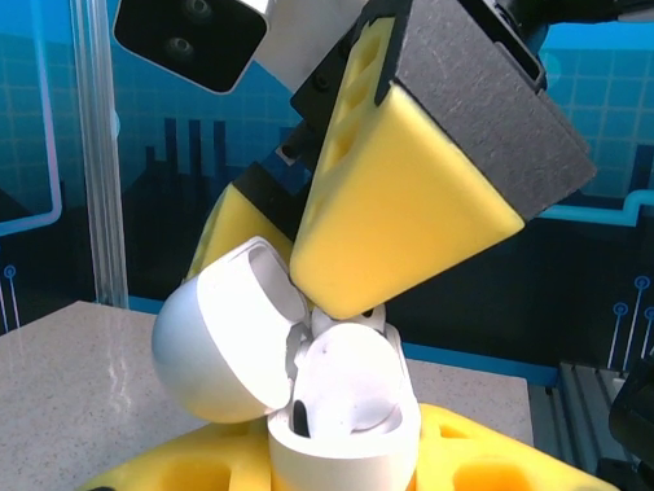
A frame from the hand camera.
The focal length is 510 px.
closer to camera (the open white charging case at column 341, row 461 vs point column 280, row 99): open white charging case at column 341, row 461
closer to camera (point column 119, row 386 vs point column 462, row 363): point column 119, row 386
closer to camera (point column 412, row 69 vs point column 596, row 266): point column 412, row 69
closer to camera (point column 67, row 461 vs point column 108, row 216): point column 67, row 461
